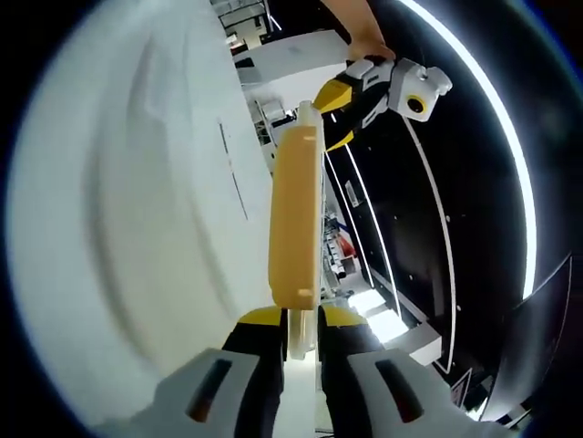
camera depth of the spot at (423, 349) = 286 centimetres
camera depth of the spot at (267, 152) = 233 centimetres
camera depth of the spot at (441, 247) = 269 centimetres
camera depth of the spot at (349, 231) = 594 centimetres
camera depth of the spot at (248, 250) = 35 centimetres
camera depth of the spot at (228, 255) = 27 centimetres
